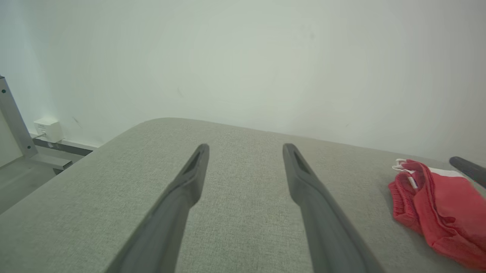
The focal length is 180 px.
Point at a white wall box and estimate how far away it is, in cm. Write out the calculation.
Pixel: (48, 129)
Edges: (45, 116), (51, 142)
Size in pixels = √((51 − 45)² + (142 − 116)²) = 27 px
True size ≈ 11.6 cm
Distance = focal length × true size ÷ size in pixels = 180 × 11.6 ÷ 27 = 77.3 cm
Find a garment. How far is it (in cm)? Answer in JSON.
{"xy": [444, 201], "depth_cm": 22.2}
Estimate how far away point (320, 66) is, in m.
0.56
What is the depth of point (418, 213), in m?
0.23
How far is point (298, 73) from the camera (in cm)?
57.1
